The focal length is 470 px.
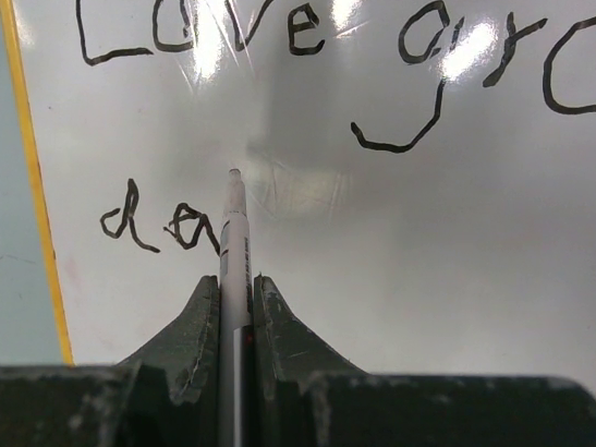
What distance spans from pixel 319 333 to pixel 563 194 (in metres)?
0.135

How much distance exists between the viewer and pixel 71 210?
0.226 metres

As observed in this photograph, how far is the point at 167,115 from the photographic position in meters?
0.204

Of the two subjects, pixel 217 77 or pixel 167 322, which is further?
pixel 167 322

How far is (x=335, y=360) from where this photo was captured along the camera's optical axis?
8.4 centimetres

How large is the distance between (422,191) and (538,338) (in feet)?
0.368

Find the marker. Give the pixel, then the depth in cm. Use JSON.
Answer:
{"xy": [233, 244], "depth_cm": 14.8}

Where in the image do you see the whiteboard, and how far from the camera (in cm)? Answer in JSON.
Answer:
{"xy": [451, 254], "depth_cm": 23.9}

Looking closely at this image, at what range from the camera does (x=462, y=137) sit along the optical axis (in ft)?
0.692

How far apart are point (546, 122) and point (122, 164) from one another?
0.186 metres

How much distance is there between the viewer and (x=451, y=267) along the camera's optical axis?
24.2cm

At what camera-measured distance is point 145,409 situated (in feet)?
0.133

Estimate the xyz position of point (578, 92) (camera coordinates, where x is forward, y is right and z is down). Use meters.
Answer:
(0.203, 0.111, -0.053)

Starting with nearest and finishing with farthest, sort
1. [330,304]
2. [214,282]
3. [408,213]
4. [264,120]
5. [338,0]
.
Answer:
1. [214,282]
2. [338,0]
3. [264,120]
4. [408,213]
5. [330,304]

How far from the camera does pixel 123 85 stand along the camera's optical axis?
0.650 feet

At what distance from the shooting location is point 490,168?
218mm

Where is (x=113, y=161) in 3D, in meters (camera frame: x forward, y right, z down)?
(0.214, -0.087, -0.029)

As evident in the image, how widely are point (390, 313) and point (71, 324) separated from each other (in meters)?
0.182
